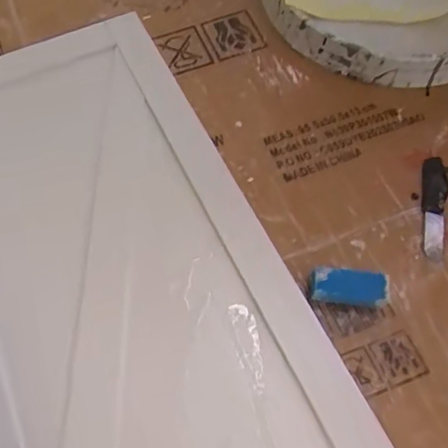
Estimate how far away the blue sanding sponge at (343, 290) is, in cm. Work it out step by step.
Endpoints: (307, 283), (388, 291)
Real size ~ 7.1 cm
Apparent size = sqrt((388 - 307)**2 + (291 - 283)**2) = 81 px
Focal length ~ 500 px
Depth = focal length * real size / apparent size = 500 * 7.1 / 81 = 43.8 cm
